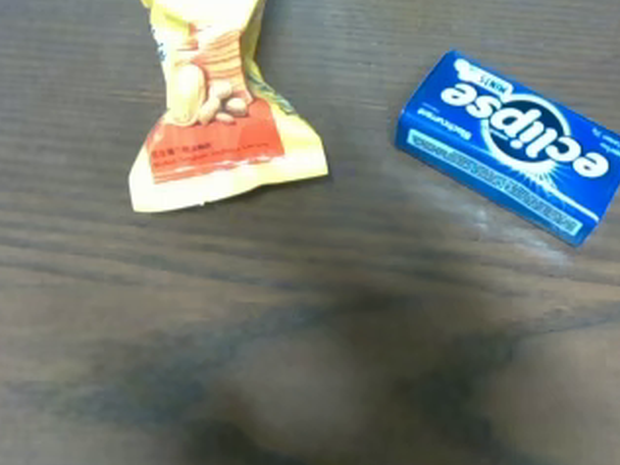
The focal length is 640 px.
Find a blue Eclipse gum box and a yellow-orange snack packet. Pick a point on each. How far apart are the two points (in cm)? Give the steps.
Blue Eclipse gum box: at (493, 134), depth ≈ 21.6 cm
Yellow-orange snack packet: at (230, 144), depth ≈ 21.0 cm
Offset in the image plane ≈ 8.8 cm
Depth offset = 21.6 - 21.0 = 0.6 cm
Total distance = √(offset in the image plane² + depth offset²) = √(8.8² + 0.6²) = 8.8 cm
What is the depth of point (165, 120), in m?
0.216
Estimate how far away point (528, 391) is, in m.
0.205
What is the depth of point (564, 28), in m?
0.266
